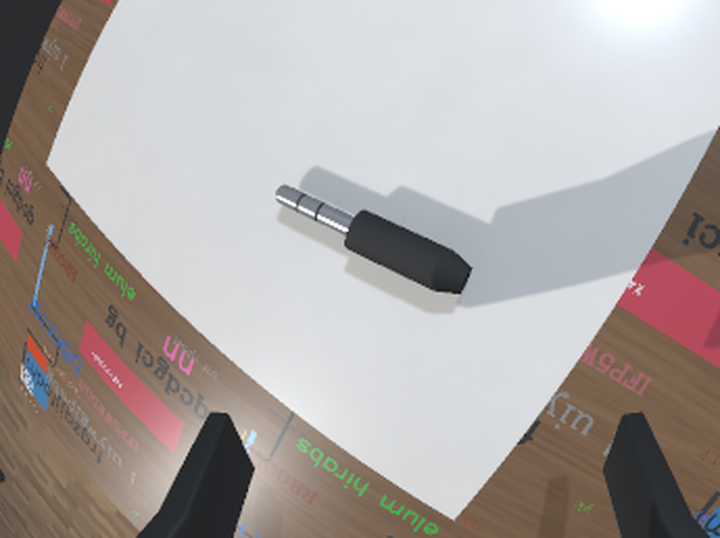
[request] Is it the case that point (291, 443) lies farther from the camera than point (462, 359)? Yes or no?
[reply] yes
[request] What is the distance between the camera and the plug located at (387, 242)? In centimetres, please.
[reply] 13.4
[request] How far is point (307, 44) from where the picture was taken? In centimetres, please.
[reply] 15.3
[request] Estimate the true distance between point (405, 334) and the plug located at (387, 242). In centimetres, please.
[reply] 3.2
[request] I'd like to know which is nearer the camera: point (405, 334) or point (203, 178).
[reply] point (405, 334)
[request] Of point (276, 26) and point (668, 3), which lies nearer to the camera?
[reply] point (668, 3)
[request] Point (668, 3) to point (462, 359), how far? In centimetres, please.
[reply] 13.3
